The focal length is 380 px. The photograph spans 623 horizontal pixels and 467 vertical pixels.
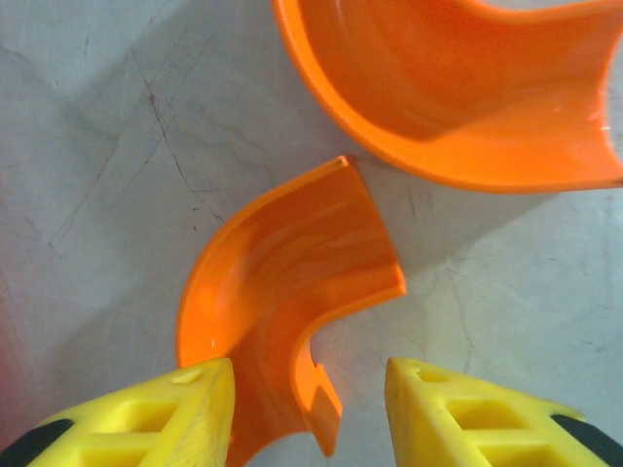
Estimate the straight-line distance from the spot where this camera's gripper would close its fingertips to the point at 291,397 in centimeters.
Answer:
0.8

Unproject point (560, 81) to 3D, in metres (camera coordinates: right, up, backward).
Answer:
(0.049, 0.030, -0.073)

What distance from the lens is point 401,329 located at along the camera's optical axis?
100 mm

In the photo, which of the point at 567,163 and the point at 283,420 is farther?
the point at 283,420

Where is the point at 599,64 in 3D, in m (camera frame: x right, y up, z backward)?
(0.054, 0.032, -0.070)

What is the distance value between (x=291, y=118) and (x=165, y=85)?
1.38 inches

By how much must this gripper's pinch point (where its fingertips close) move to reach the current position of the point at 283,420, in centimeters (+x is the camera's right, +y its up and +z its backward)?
(-0.7, -1.6, -1.2)

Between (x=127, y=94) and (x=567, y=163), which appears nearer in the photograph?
(x=567, y=163)

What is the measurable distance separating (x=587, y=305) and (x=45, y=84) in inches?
6.05

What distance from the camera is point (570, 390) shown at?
9.4 centimetres

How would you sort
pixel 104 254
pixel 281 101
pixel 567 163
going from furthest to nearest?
pixel 104 254 > pixel 281 101 > pixel 567 163

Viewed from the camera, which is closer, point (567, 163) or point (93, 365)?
point (567, 163)

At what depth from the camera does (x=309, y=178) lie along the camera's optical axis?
0.257 ft

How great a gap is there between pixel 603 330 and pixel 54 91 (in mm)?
156

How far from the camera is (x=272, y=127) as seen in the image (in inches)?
3.79

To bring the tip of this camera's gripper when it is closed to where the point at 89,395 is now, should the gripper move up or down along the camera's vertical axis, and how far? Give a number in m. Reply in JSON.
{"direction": "down", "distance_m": 0.020}

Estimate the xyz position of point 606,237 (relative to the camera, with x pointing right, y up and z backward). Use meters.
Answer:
(0.068, -0.001, -0.085)

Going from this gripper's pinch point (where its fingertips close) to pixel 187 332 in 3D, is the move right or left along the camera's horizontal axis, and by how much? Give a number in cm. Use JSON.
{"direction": "left", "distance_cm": 3.0}

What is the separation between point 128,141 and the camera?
0.346ft

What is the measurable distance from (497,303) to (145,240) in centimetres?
9.7

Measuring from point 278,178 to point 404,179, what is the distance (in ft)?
0.103

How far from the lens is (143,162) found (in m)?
0.106

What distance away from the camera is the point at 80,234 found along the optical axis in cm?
11.6

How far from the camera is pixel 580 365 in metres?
0.092

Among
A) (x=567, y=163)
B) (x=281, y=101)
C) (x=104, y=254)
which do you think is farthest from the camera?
(x=104, y=254)

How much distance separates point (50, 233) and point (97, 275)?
20 millimetres

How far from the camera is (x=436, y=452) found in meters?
0.060
